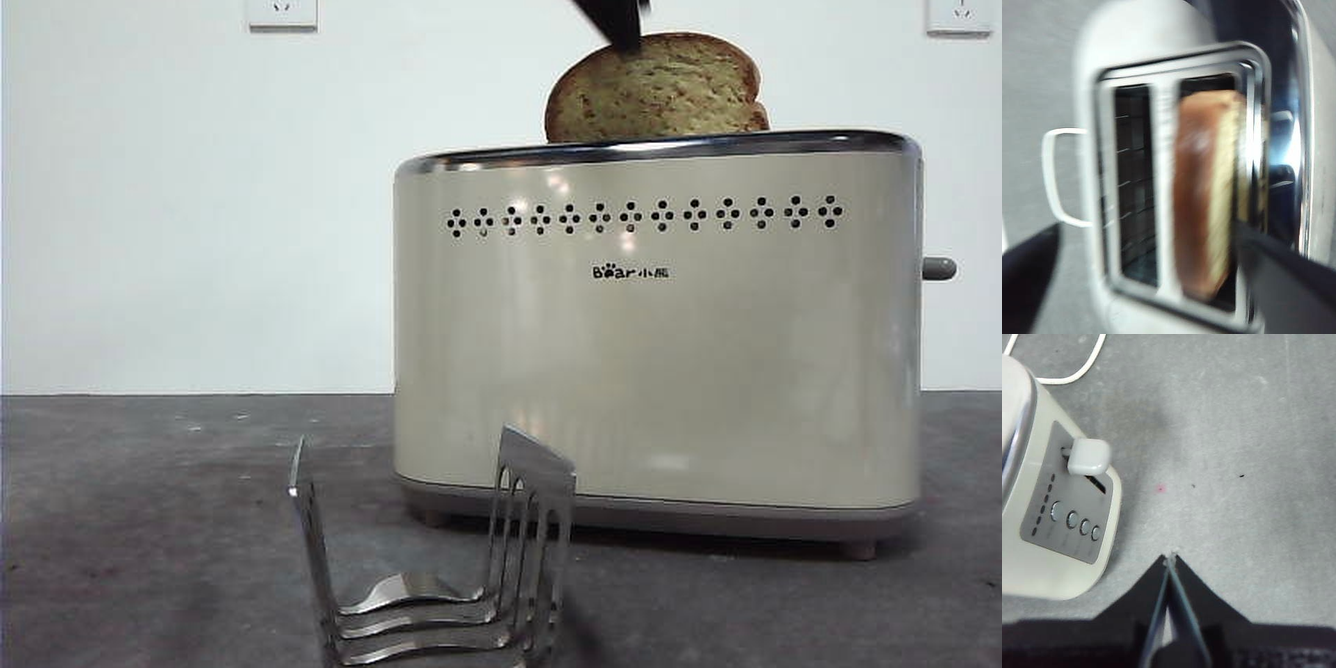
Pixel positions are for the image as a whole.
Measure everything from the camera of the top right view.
- Which side of the fingers is the slice at <1205, 195> on, and how far over?
A. right 2.5 cm B. left 2.5 cm
- A
- If we only count the gripper's forward direction, how far is the slice at <1205, 195> from the fingertips?
A. 4.3 cm B. 8.2 cm C. 1.2 cm D. 2.3 cm
- D
